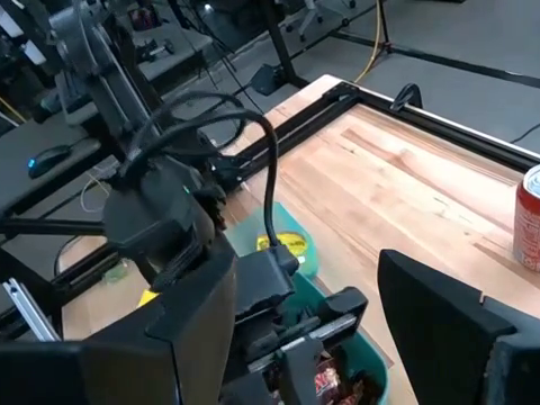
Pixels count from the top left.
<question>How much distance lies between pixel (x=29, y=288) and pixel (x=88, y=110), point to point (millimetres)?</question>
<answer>about 533 millimetres</answer>
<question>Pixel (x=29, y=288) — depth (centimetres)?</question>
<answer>about 64.7 centimetres</answer>
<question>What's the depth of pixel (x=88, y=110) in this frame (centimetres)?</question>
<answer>about 99.3 centimetres</answer>
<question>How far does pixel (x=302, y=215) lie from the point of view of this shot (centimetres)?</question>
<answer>about 62.2 centimetres</answer>
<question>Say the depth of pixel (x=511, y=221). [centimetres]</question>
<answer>about 47.0 centimetres</answer>
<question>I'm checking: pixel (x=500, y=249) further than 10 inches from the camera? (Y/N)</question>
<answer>Y</answer>
